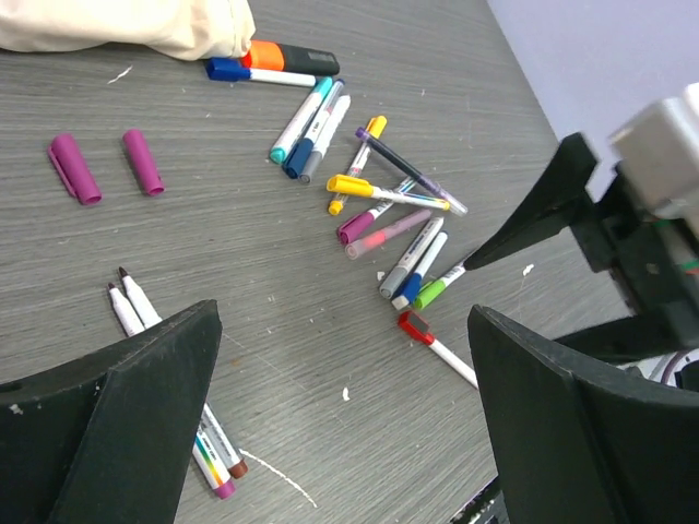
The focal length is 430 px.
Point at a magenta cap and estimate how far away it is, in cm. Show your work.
Location: (69, 163)
Opposite edges: (56, 136), (90, 204)
Apparent span = sqrt((90 - 56)^2 + (204 - 136)^2) = 76 px
Actual span: about 4.2 cm
Distance from the camera = focal length * actual span / apparent span = 430 * 4.2 / 76 = 23.8 cm
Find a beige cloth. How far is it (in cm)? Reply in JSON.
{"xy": [188, 30], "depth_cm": 30.5}
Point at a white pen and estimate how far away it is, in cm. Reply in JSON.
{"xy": [144, 308], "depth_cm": 24.1}
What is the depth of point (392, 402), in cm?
32.2
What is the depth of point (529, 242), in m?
0.29
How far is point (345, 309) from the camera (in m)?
0.33
